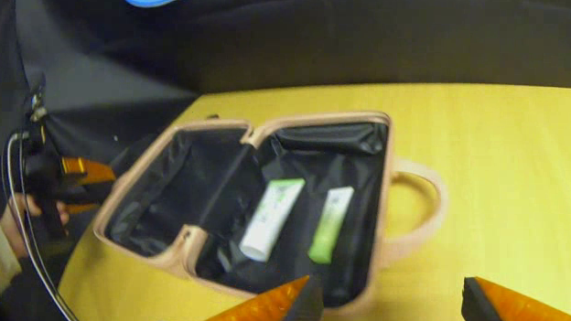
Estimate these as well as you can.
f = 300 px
Query: camera to the white tube at column 270, row 219 distance pls
Result: 39.0 cm from the camera.
Query: Which is the more distant of point column 263, row 303 and the green tube at column 330, row 224?
Result: The green tube at column 330, row 224, it's more distant.
Query: Is it the case that point column 233, row 229 lies farther from the camera than point column 162, row 84? (yes/no)
Result: No.
Query: Checking: how far is the suitcase at column 182, row 259 from my camera right now?
Result: Its depth is about 33.2 cm.
